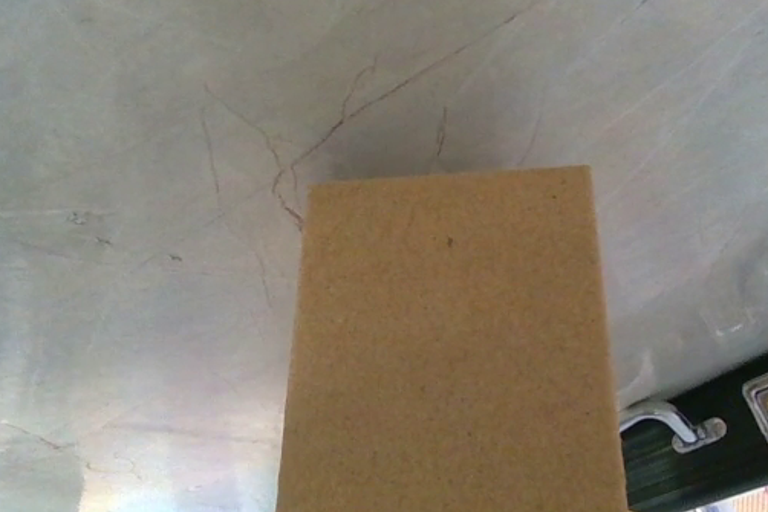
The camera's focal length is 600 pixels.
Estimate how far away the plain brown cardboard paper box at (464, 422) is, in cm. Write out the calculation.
True size ≈ 3.8 cm
Endpoints: (285, 424), (616, 421)
Size in the image = √((616 − 285)² + (424 − 421)²) = 331 px
Distance = focal length × true size / size in the image = 600 × 3.8 / 331 = 6.9 cm
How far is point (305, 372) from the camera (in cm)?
7.2
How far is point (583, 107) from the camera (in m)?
0.099
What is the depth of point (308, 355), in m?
0.073
